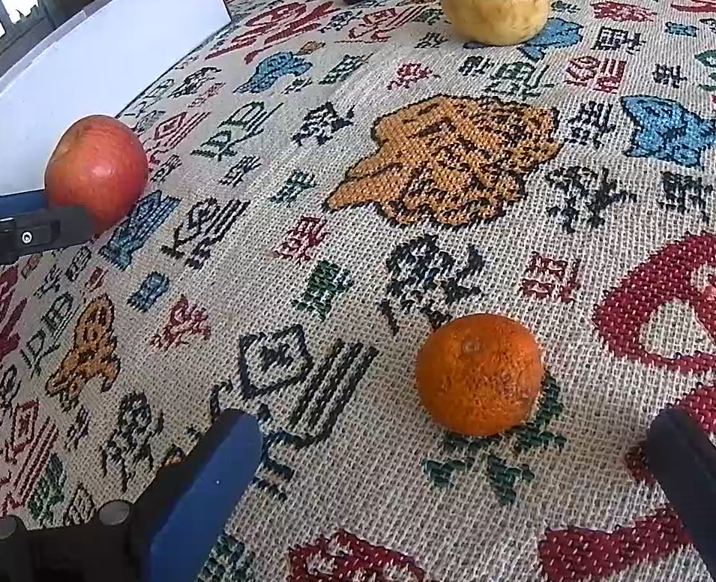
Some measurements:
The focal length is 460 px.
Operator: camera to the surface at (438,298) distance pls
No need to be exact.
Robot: roughly 15 cm
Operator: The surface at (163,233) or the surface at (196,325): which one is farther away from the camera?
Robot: the surface at (163,233)
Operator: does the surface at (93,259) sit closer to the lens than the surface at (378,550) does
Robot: nope
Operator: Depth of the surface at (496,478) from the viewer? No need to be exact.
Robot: roughly 11 cm
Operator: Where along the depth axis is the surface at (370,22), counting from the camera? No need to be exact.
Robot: roughly 31 cm
